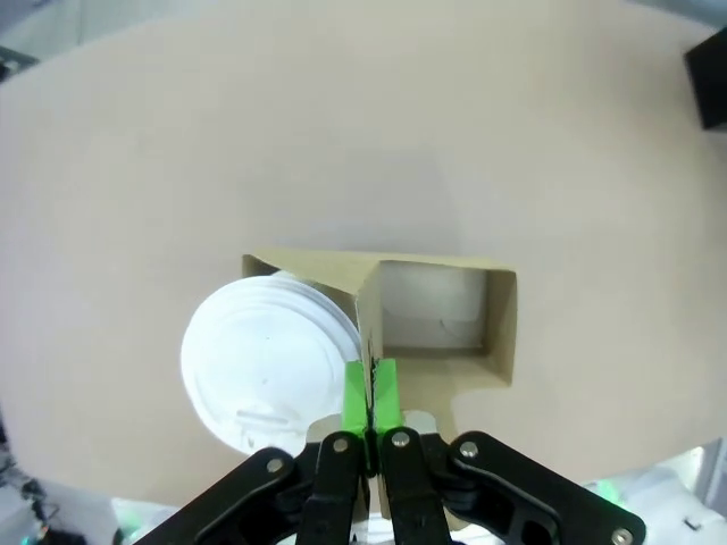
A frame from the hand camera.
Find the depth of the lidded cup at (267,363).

6.8 in from the camera.

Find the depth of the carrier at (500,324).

14.7 in from the camera.

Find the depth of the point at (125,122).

15.8 in from the camera.

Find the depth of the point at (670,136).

15.0 in from the camera.

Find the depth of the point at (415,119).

15.4 in from the camera.

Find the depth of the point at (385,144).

15.5 in from the camera.

